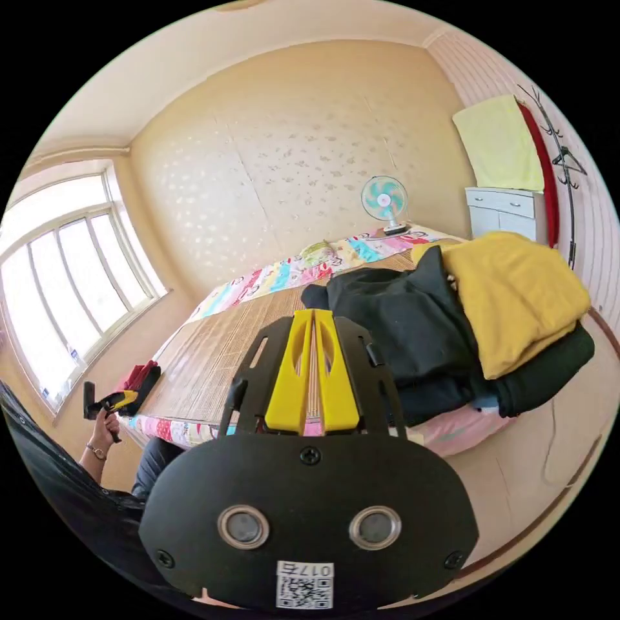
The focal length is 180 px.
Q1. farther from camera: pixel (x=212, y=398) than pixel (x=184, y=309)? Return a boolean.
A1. False

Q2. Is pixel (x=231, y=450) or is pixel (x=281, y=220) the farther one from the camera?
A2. Pixel (x=281, y=220)

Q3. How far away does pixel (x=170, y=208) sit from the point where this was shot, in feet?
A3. About 5.4 feet

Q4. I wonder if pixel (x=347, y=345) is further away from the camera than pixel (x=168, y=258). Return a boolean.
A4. False

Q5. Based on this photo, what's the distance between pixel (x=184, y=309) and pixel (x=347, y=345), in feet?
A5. About 8.5 feet

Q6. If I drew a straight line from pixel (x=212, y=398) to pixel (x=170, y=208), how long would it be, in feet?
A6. About 7.9 feet

